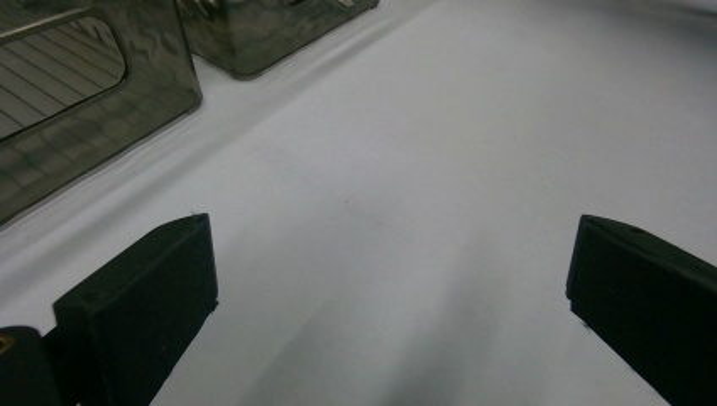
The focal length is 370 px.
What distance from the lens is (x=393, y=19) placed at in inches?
11.08

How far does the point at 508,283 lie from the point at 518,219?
0.035 metres

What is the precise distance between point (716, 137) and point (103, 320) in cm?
30.4

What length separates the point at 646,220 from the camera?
0.171 m

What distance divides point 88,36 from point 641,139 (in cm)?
33.9

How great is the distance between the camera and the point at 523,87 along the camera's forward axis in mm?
236

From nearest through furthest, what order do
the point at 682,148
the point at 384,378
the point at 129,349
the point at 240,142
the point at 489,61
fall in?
the point at 129,349, the point at 384,378, the point at 240,142, the point at 682,148, the point at 489,61

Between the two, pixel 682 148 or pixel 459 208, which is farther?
pixel 682 148

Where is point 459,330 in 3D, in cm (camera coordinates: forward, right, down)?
(13.1, 3.7, 4.6)

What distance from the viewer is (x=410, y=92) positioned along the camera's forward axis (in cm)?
22.2

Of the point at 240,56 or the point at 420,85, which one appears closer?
the point at 240,56

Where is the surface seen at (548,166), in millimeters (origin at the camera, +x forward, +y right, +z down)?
(189, 100, -18)

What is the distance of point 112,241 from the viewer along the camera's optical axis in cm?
14.2

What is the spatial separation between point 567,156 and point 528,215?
5.4 cm

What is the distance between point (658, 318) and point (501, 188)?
114 mm

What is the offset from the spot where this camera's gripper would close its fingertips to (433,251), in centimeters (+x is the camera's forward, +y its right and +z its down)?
(3.8, 2.1, 1.4)

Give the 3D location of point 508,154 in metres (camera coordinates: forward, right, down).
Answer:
(0.192, 0.080, -0.025)

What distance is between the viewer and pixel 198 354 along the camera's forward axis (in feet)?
0.389

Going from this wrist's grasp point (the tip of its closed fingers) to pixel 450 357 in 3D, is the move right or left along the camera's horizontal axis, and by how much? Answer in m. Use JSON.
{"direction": "right", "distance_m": 0.021}

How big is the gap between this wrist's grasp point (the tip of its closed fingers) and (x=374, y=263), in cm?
3.7

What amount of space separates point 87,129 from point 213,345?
4.14 inches

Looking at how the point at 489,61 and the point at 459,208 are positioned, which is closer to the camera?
the point at 459,208

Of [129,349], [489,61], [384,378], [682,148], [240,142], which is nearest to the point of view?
[129,349]

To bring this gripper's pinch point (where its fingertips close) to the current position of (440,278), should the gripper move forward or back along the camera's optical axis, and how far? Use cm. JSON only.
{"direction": "forward", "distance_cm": 3.1}

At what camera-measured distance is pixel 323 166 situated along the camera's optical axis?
0.580ft

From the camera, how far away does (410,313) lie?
0.437ft

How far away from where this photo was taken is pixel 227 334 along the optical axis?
4.86 inches
